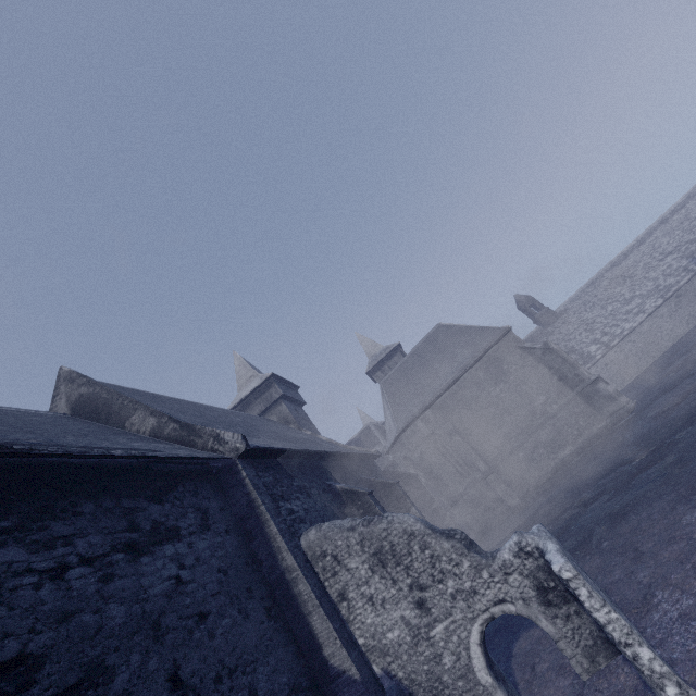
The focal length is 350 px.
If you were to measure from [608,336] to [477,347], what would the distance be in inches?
643

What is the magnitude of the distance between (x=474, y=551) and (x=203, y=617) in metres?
5.00

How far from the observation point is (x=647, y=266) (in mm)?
33625

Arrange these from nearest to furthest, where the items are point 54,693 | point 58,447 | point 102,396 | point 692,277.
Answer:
point 54,693 → point 58,447 → point 102,396 → point 692,277

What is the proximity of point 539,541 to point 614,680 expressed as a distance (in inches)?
74.4

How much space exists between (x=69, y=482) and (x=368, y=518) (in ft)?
18.2

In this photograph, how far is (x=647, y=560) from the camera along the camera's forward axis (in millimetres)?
6980

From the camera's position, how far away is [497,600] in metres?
6.28

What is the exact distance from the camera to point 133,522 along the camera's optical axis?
5.68 m

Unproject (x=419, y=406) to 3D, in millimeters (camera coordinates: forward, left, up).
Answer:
(23922, -4897, -3999)

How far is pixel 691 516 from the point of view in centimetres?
715

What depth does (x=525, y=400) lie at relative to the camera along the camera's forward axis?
21.0 metres

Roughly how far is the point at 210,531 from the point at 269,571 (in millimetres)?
1576

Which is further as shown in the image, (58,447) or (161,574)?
(161,574)

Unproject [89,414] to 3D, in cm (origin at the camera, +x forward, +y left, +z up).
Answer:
(1049, 779, -202)

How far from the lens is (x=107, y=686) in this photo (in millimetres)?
3914

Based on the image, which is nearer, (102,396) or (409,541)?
(409,541)

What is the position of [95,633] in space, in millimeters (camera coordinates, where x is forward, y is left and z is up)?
(4184, 3040, -3432)

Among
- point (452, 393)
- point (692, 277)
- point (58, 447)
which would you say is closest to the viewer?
point (58, 447)

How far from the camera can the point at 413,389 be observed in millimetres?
25312

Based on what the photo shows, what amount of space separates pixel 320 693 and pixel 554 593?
15.0ft

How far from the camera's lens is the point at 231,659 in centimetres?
535
